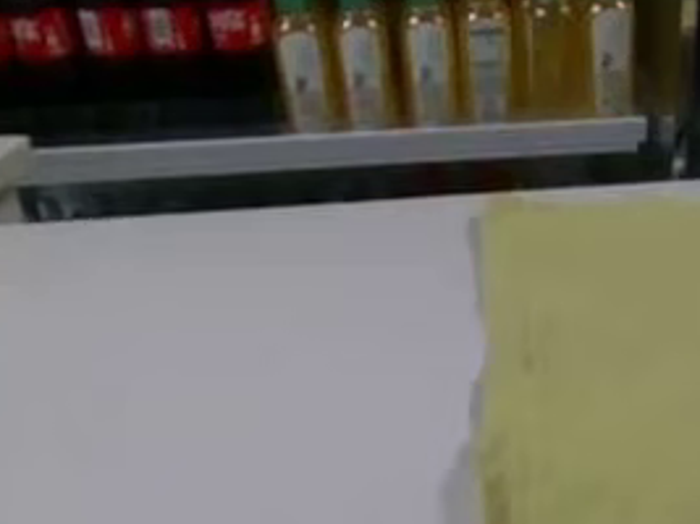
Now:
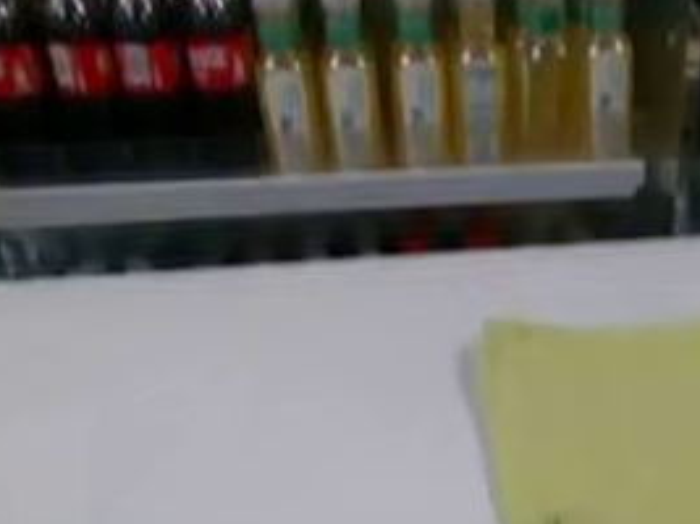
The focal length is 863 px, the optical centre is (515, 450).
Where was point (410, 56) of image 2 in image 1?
[418, 16]
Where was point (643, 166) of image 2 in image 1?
[645, 122]
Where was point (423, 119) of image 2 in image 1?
[432, 78]
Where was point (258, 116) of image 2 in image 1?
[274, 77]
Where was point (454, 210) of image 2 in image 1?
[465, 167]
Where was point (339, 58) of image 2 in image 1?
[351, 20]
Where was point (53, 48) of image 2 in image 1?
[82, 13]
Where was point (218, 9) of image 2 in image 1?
out of view
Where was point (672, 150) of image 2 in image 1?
[672, 106]
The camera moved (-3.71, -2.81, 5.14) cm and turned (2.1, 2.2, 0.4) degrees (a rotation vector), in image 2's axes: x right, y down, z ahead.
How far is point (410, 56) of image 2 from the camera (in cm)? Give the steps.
In image 1: (418, 16)
Lens distortion: small
Without the rotation = (418, 16) rotated by (-2.1, -2.2, -0.4) degrees = (383, 54)
Shift in x = 383 - 410 = -27 px
Pixels from centre = 383 - 515 = -132 px
Depth = (focal length * move right - pixels from centre * move ahead) / shift = (863 * (-3.71) - (-132) * 5.14) / (-27) = (-3201.73 - (-678.48)) / (-27) = -2523.25 / (-27) = 93.5 cm
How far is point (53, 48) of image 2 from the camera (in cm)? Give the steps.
In image 1: (82, 13)
Lens distortion: small
Without the rotation = (82, 13) rotated by (-2.1, -2.2, -0.4) degrees = (45, 47)
Shift in x = 45 - 53 = -8 px, too small to triangulate
Depth: about 88.9 cm
